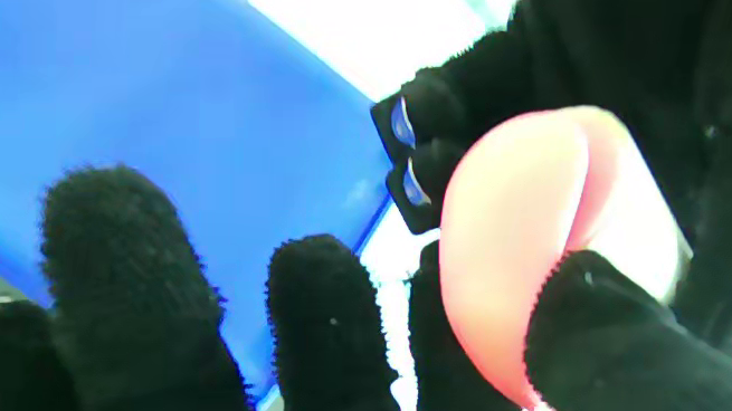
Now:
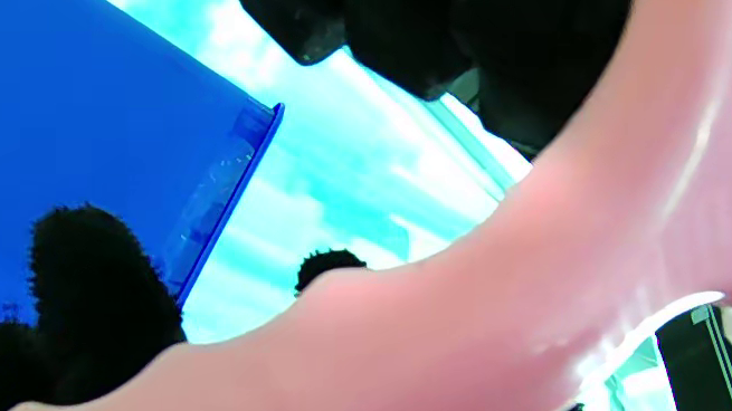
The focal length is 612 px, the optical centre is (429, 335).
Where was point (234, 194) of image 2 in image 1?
[368, 219]
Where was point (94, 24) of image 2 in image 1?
[245, 33]
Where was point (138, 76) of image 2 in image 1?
[286, 91]
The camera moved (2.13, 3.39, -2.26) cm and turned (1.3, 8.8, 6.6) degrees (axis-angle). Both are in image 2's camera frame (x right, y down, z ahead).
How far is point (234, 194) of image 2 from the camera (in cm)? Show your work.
Same point in image 1: (368, 219)
Lens distortion: small
Without the rotation = (368, 219) rotated by (-1.3, -8.8, -6.6) degrees = (259, 244)
Disparity in y = 244 - 194 = 50 px
Pixels from centre = 244 - 335 = -91 px
Depth = (focal length * move down - pixels from centre * move ahead) / disparity = (612 * 3.39 - (-91) * (-2.26)) / 50 = (2074.68 - 205.66) / 50 = 1869.02 / 50 = 37.4 cm
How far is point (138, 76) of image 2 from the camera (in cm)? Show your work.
Same point in image 1: (286, 91)
Lens distortion: small
Without the rotation = (286, 91) rotated by (-1.3, -8.8, -6.6) degrees = (156, 119)
Disparity in y = 119 - 76 = 43 px
Pixels from centre = 119 - 335 = -216 px
Depth = (focal length * move down - pixels from centre * move ahead) / disparity = (612 * 3.39 - (-216) * (-2.26)) / 43 = (2074.68 - 488.16) / 43 = 1586.52 / 43 = 36.9 cm
